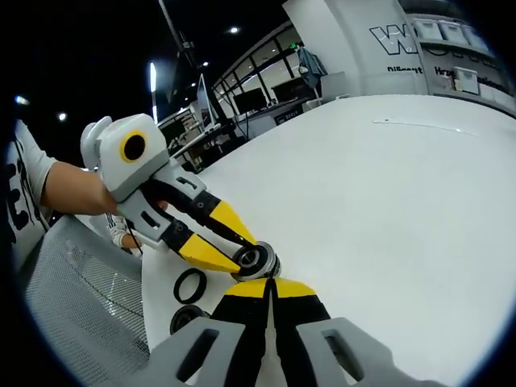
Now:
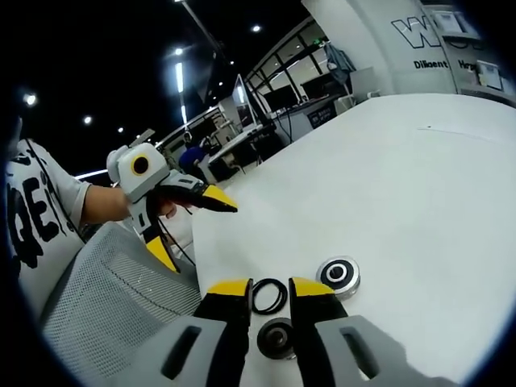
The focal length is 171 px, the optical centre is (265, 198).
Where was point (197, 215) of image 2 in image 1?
hidden
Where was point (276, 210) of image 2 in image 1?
hidden
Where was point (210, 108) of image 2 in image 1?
[181, 109]
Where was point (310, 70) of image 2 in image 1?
[283, 74]
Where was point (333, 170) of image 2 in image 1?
[275, 165]
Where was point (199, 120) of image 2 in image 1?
[169, 121]
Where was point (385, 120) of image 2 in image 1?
[342, 118]
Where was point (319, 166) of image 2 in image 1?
[264, 162]
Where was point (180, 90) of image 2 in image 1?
[152, 90]
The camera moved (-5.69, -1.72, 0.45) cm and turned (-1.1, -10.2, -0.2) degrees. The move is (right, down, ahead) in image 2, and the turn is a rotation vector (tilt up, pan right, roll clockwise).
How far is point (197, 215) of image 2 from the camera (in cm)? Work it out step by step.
Same point in image 1: hidden, so can't triangulate
Estimated depth ≈ 51.2 cm
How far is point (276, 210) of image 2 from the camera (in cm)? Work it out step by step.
Same point in image 1: hidden, so can't triangulate
Estimated depth ≈ 31.0 cm
